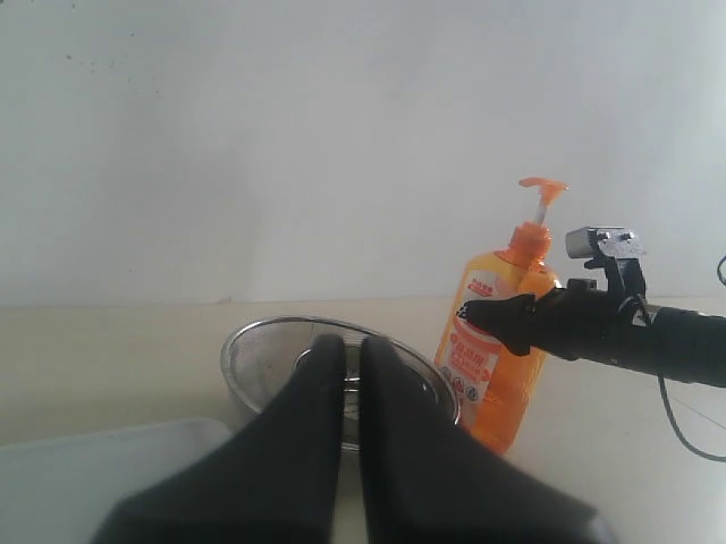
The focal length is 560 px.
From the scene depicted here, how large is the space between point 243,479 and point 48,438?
47.8cm

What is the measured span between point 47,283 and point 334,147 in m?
0.384

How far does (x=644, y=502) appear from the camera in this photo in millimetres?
569

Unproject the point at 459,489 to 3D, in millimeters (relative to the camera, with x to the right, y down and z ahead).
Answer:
(11, 27, 62)

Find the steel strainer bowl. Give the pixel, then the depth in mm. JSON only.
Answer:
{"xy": [254, 355], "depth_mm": 553}

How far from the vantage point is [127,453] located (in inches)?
17.90

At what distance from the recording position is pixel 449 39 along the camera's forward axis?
0.763 m

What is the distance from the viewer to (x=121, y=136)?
2.023 ft

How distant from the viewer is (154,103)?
61.8 cm

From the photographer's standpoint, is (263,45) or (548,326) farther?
(263,45)

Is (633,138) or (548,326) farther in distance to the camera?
(633,138)

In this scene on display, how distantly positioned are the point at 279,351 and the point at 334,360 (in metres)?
0.494

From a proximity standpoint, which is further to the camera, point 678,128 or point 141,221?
point 678,128

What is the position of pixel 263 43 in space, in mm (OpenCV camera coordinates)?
(-112, -233, 644)

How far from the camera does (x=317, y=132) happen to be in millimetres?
730

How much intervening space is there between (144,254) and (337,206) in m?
0.266

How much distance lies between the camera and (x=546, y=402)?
726 mm

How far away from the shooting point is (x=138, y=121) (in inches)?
24.33
